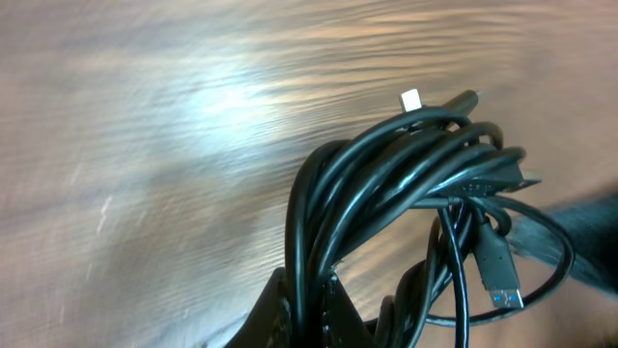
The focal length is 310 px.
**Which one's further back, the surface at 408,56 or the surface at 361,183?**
the surface at 408,56

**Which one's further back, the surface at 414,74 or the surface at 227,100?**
the surface at 414,74

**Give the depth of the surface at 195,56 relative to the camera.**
193 mm

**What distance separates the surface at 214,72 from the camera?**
197 mm

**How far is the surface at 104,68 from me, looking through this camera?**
176 mm

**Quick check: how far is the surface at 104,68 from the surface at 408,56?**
211 mm

